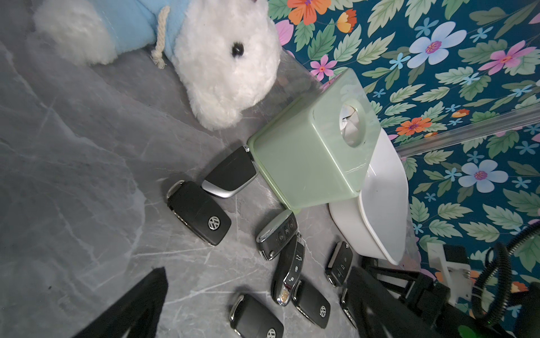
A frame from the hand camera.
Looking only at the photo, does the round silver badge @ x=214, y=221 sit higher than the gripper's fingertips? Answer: yes
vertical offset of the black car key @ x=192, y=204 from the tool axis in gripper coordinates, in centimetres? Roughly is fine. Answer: 2 cm down
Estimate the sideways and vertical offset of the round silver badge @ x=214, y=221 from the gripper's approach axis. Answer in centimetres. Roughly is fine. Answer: 5 cm to the left and 4 cm down
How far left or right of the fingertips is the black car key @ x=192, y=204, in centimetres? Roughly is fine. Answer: 7 cm to the left
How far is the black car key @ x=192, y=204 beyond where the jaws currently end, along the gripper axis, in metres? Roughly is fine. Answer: 0.08 m
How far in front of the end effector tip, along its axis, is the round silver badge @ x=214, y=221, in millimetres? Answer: 83 mm
